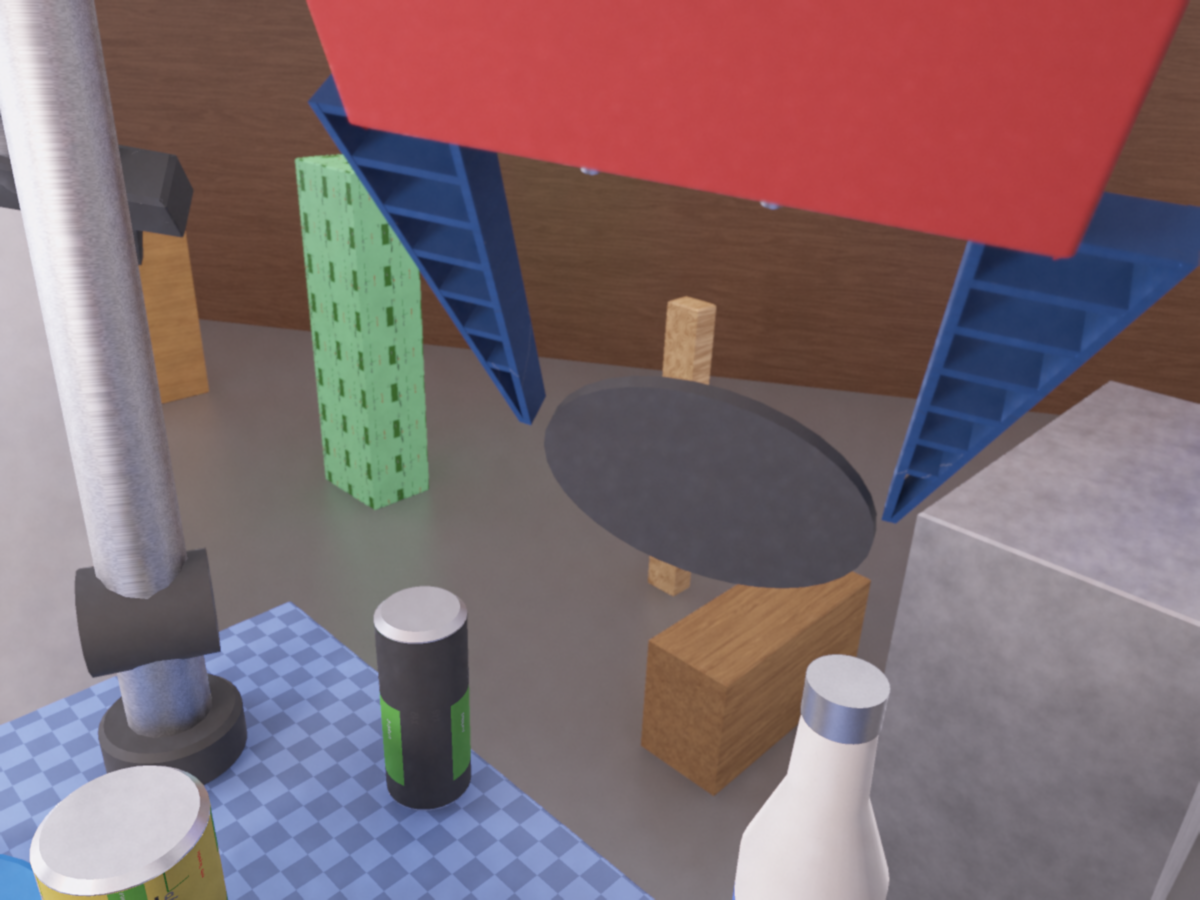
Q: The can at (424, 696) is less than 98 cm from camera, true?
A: Yes
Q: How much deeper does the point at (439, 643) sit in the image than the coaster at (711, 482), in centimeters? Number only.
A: 25.2
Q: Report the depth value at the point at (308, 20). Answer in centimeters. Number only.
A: 349.8
